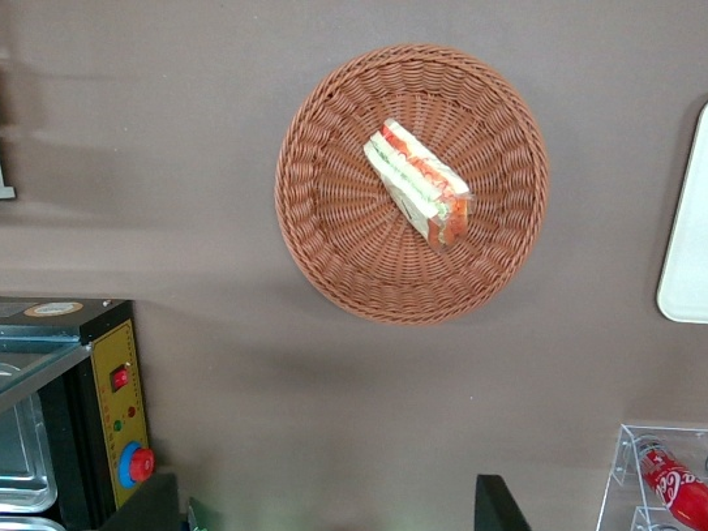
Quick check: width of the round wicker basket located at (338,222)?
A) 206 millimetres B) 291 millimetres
B
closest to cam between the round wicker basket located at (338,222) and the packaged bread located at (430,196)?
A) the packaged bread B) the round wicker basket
A
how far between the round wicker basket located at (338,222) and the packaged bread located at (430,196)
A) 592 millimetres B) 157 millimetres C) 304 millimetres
B
